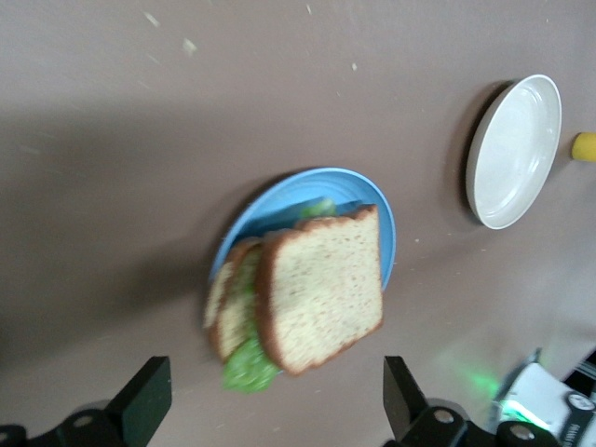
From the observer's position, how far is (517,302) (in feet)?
2.323

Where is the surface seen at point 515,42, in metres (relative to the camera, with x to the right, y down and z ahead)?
(0.259, -0.224, 0.431)

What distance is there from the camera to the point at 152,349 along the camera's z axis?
0.287m

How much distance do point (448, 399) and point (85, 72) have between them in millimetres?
736

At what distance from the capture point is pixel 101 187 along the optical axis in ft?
0.755

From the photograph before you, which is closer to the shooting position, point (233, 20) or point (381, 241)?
point (233, 20)

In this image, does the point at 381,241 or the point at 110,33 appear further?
the point at 381,241

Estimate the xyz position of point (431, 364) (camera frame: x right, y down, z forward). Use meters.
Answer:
(0.211, 0.221, 0.579)

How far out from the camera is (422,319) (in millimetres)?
515

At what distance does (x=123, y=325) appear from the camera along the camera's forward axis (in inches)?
10.53

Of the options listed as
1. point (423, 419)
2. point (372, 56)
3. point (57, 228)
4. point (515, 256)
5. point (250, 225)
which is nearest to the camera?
point (423, 419)

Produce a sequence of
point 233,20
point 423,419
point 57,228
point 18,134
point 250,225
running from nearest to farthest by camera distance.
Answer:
1. point 423,419
2. point 18,134
3. point 57,228
4. point 233,20
5. point 250,225

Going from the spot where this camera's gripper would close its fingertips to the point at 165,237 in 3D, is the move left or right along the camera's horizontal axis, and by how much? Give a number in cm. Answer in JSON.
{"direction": "left", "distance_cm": 8.9}

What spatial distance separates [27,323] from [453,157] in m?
0.439

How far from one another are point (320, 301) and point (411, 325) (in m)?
0.275

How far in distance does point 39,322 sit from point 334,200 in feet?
0.803

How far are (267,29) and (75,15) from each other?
0.120m

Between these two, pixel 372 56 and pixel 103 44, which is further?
pixel 372 56

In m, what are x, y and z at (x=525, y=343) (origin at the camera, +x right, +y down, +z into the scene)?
(0.517, 0.266, 0.823)

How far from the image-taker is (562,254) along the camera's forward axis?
0.772 meters

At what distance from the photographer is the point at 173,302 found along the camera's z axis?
28.5 cm

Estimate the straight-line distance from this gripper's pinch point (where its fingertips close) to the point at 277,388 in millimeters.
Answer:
251

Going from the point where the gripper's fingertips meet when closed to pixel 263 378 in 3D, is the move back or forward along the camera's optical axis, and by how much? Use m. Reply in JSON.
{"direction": "forward", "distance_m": 0.114}

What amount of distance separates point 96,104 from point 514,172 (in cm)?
51.7

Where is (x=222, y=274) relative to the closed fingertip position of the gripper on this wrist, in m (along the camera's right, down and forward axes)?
(-0.046, -0.029, 0.093)

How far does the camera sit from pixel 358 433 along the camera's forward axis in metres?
0.520

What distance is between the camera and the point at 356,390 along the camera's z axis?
0.478 meters
